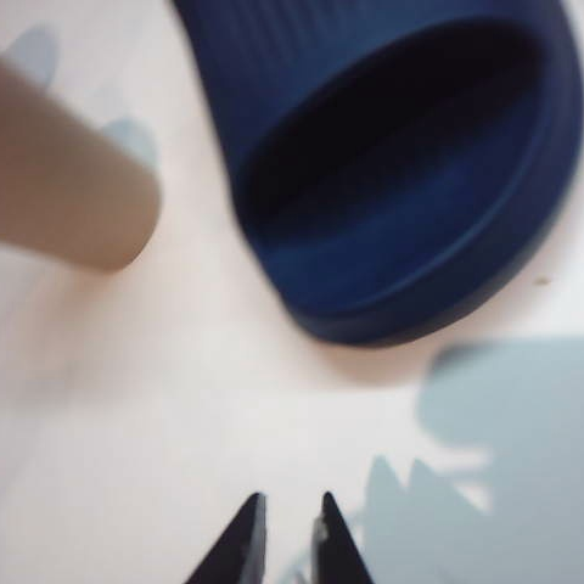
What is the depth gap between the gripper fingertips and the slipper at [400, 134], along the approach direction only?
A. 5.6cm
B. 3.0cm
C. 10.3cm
C
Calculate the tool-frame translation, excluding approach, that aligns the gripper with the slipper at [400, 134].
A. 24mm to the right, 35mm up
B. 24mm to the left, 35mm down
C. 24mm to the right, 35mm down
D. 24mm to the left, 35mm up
A
